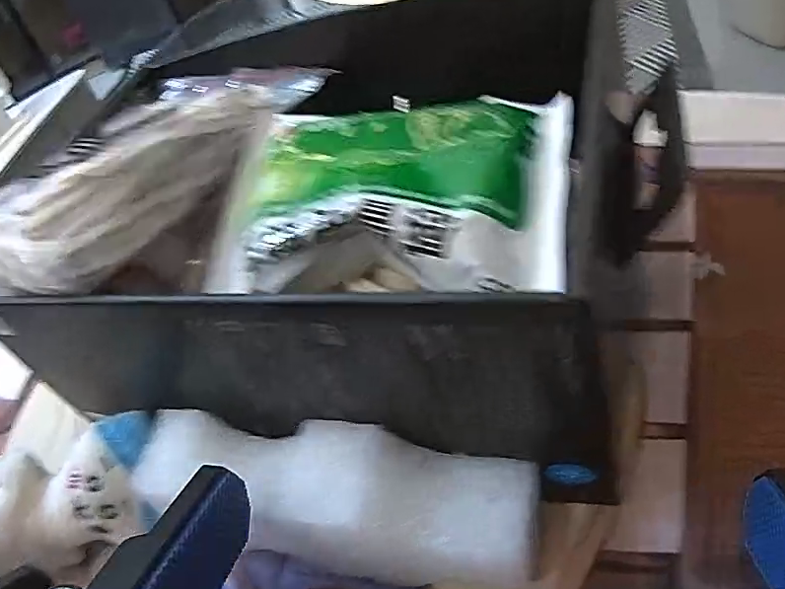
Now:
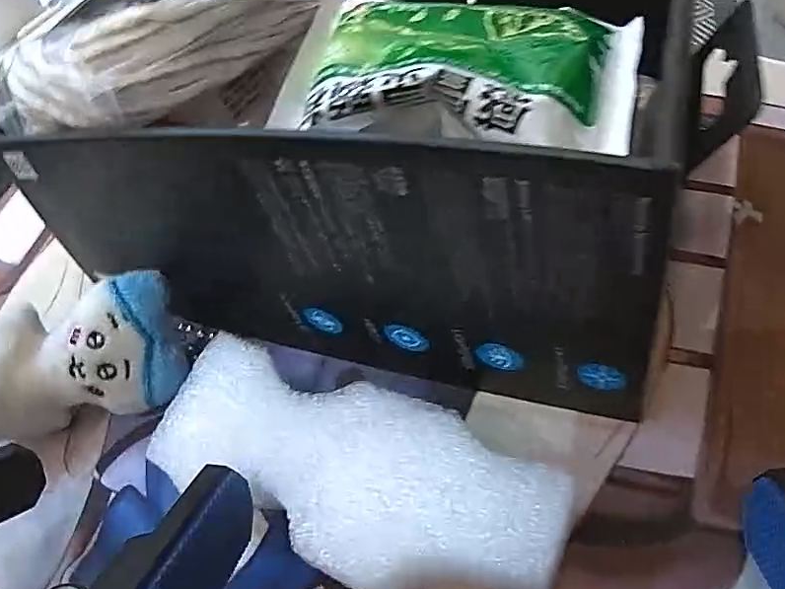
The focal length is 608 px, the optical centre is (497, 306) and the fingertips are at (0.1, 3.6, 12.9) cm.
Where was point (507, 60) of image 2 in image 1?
[433, 173]
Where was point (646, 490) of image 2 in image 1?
[633, 570]
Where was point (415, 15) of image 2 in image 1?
[342, 133]
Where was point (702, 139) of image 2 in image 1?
[638, 222]
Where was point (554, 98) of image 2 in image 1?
[480, 210]
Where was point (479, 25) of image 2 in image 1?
[404, 134]
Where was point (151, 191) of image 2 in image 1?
[114, 352]
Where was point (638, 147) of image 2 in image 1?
[566, 255]
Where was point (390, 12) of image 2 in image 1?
[317, 133]
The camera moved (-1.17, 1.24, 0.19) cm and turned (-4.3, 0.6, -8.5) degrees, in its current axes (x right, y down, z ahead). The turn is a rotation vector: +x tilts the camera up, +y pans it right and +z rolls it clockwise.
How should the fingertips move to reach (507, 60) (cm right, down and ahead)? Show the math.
Same point in image 1: (433, 173)
Lens distortion: small
Corrected for the turn = (433, 173) rotated by (4.3, -0.6, 8.5) degrees = (449, 116)
Shift in x = 449 - 507 = -58 px
Pixels from centre = 449 - 497 = -48 px
Depth = (focal length · move right - pixels from centre · move ahead) / shift = (608 · (-1.17) - (-48) · 0.19) / (-58) = (-711.36 - (-9.12)) / (-58) = -702.24 / (-58) = 12.1 cm
Right of the camera ≈ 0.2 cm
Down from the camera ≈ -5.2 cm
Offset = (right, down, depth) - fingertips = (0.2, -5.2, 12.1) - (0.1, 3.6, 12.9) = (0.1, -8.8, -0.8) cm
Between the fingers? no
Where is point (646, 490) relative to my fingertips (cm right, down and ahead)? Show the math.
Same point in image 1: (633, 570)
Lens distortion: large, but it mostly cancels out here
Corrected for the turn = (633, 570) rotated by (4.3, -0.6, 8.5) degrees = (587, 533)
Shift in x = 587 - 646 = -59 px
Pixels from centre = 587 - 497 = 90 px
Depth = (focal length · move right - pixels from centre · move ahead) / shift = (608 · (-1.17) - 90 · 0.19) / (-59) = (-711.36 - 17.1) / (-59) = -728.46 / (-59) = 12.3 cm
Right of the camera ≈ 3.2 cm
Down from the camera ≈ 3.9 cm
Offset = (right, down, depth) - fingertips = (3.2, 3.9, 12.3) - (0.1, 3.6, 12.9) = (3.1, 0.3, -0.6) cm
Between the fingers? maybe
